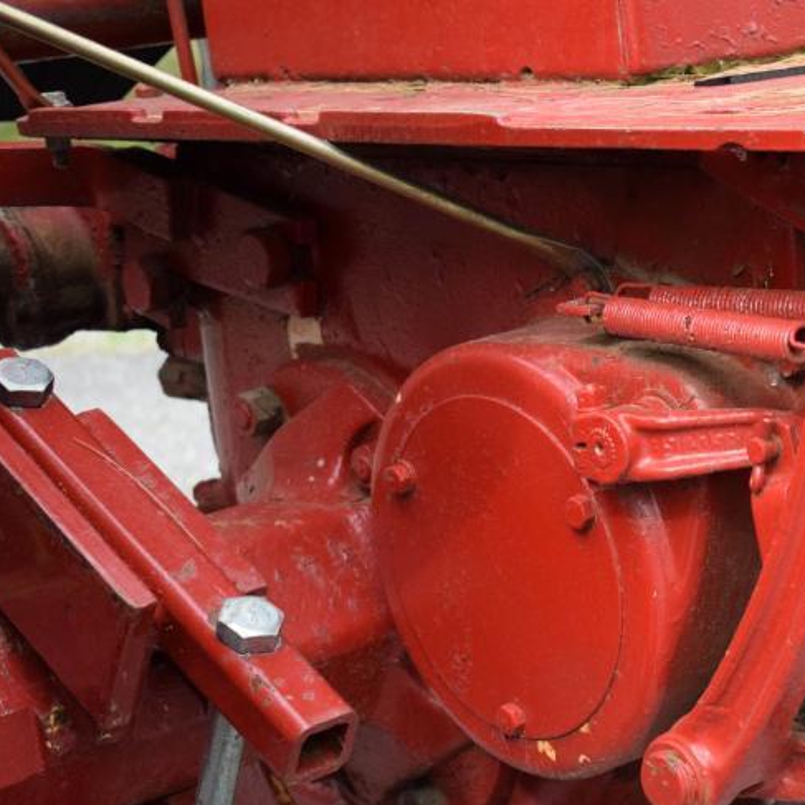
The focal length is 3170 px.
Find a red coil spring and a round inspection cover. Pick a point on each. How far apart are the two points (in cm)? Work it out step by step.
Red coil spring: pixel (701, 328), depth ≈ 154.7 cm
Round inspection cover: pixel (501, 572), depth ≈ 160.8 cm
Difference across the image ≈ 15.7 cm
Depth difference = 160.8 - 154.7 = 6.1 cm
Straight-line distance = √(difference across the image² + depth difference²) = √(15.7² + 6.1²) = 16.8 cm
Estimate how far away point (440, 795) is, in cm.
180.2
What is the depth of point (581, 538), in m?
1.560
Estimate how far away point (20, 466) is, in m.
1.600
